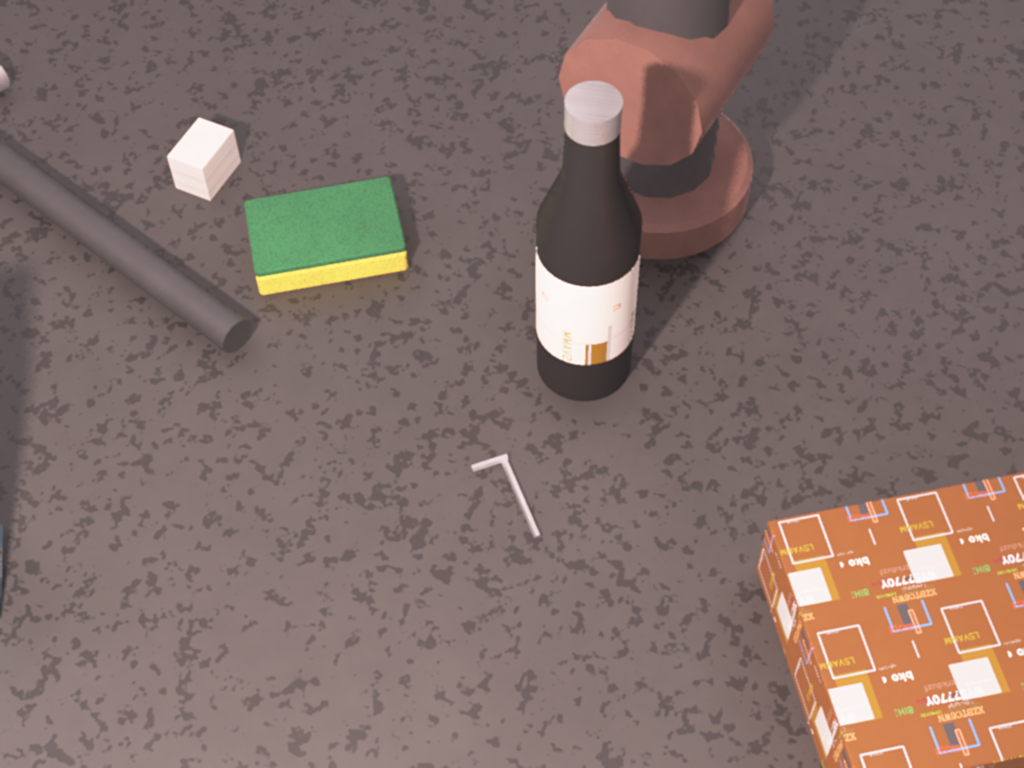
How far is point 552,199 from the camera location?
0.85m

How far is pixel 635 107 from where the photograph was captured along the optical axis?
935 millimetres

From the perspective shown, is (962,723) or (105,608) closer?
(962,723)

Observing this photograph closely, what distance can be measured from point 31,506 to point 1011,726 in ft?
1.87

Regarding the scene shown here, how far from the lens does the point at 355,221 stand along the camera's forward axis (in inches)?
40.33

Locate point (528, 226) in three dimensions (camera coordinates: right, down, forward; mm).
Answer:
(11, -107, 1052)

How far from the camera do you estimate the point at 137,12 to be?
3.870 feet

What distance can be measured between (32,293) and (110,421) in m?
0.12

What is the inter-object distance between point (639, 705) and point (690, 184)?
350 mm

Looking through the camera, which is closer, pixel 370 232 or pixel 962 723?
pixel 962 723

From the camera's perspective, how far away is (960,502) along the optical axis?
0.86 meters

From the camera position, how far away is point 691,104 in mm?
908

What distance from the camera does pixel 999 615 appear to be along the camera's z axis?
0.82m

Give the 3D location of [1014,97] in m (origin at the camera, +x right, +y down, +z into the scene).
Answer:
(0.361, -0.206, 1.114)

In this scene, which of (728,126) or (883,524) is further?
(728,126)

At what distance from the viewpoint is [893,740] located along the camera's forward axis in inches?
30.72

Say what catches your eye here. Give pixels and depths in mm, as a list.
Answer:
- block [204, 159]: 1048 mm
- sponge [325, 235]: 1018 mm

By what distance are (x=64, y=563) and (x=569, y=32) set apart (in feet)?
1.77
